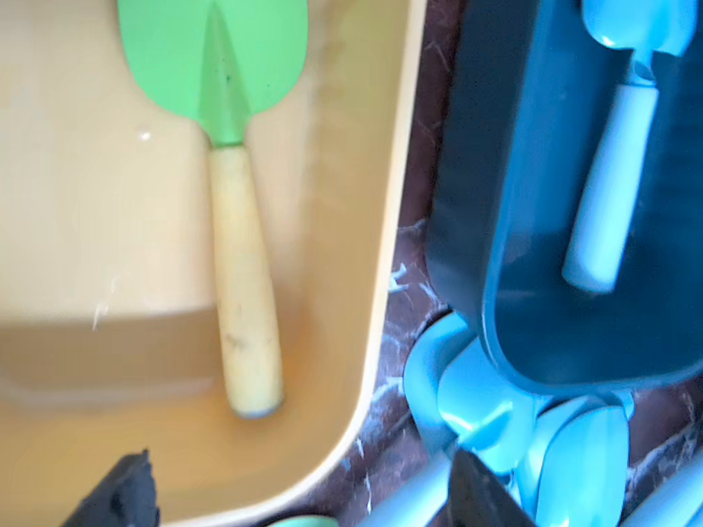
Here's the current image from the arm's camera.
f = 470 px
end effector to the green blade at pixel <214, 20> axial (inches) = 5.0
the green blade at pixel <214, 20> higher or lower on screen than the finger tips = higher
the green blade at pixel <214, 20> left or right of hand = left
